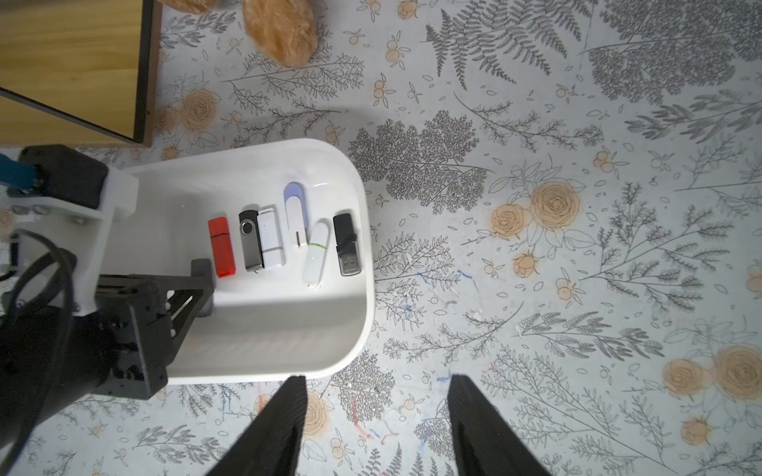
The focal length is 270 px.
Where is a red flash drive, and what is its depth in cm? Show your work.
Location: (218, 225)
Edge pixels: (216, 218), (226, 276)
Apparent size = sqrt((226 - 216)^2 + (276 - 218)^2) = 59 px
Actual size: about 5.6 cm
Distance from the camera = focal length * actual size / apparent size = 270 * 5.6 / 59 = 25.6 cm
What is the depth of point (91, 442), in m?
0.290
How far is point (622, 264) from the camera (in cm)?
22.4
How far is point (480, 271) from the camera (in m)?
0.240
